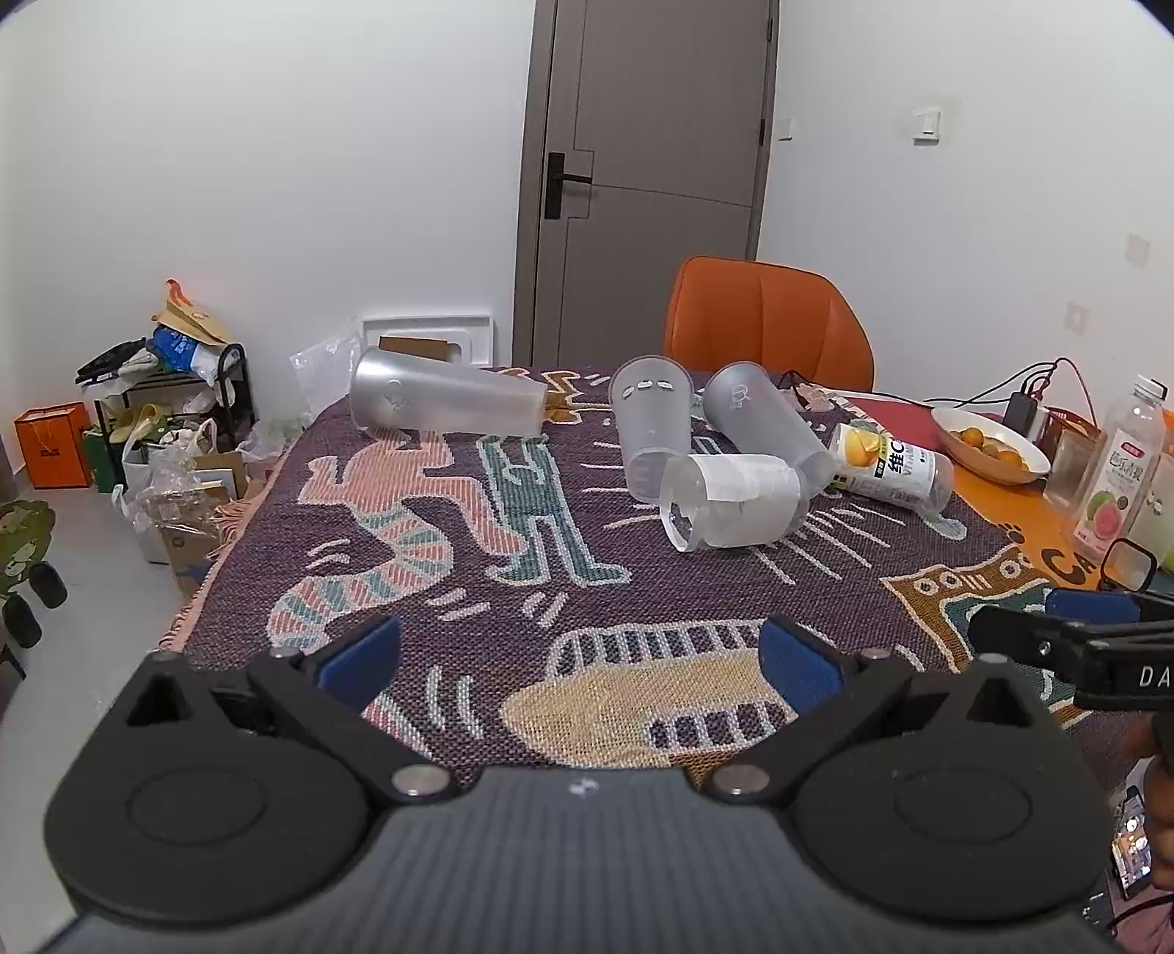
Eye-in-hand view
Question: Scanning this image right to left, as in Arabic, would you reach the plain frosted cup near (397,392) after or before the centre?
1) after
2) before
Answer: 1

Question: Suppose the right side of the image were blacked out. Would the plain frosted cup be hidden?
1) yes
2) no
Answer: 2

